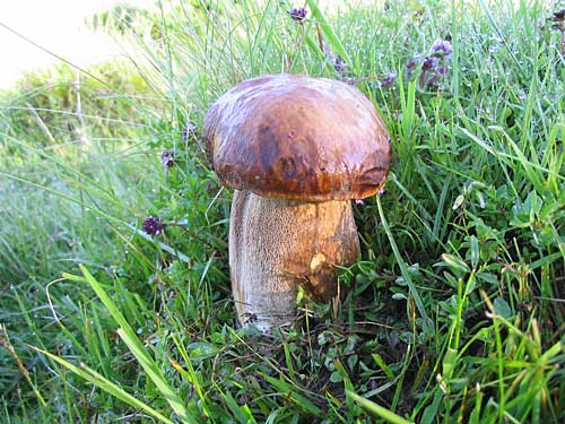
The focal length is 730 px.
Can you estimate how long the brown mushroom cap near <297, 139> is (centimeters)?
I'd say 10.1 centimeters.

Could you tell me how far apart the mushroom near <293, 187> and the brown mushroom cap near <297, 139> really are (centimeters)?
Around 2.6 centimeters, point to point.

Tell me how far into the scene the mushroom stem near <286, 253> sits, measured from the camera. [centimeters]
The mushroom stem near <286, 253> sits about 45.0 centimeters away.

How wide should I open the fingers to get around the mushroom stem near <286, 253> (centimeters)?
Somewhere near 8.6 centimeters.

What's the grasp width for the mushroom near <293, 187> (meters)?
Just about 0.091 meters.

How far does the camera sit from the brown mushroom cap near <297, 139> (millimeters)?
389 millimeters or so.

